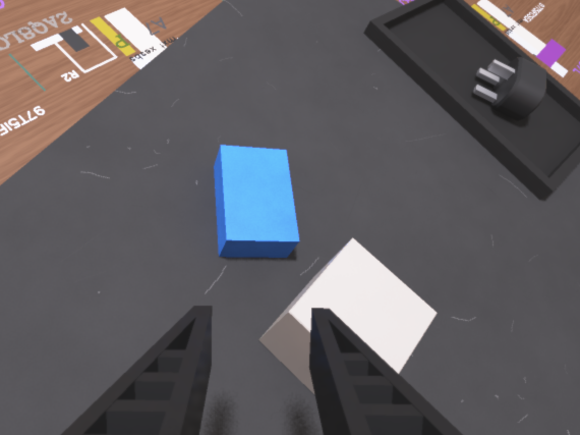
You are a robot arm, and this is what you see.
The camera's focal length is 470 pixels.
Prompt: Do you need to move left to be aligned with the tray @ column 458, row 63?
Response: No

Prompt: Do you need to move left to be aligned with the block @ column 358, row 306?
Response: No

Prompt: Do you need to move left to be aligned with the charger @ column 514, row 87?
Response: No

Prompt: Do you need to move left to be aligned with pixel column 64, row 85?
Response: Yes

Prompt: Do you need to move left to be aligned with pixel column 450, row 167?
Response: No

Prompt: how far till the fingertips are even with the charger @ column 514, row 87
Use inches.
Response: 9.2 inches in the pointing direction.

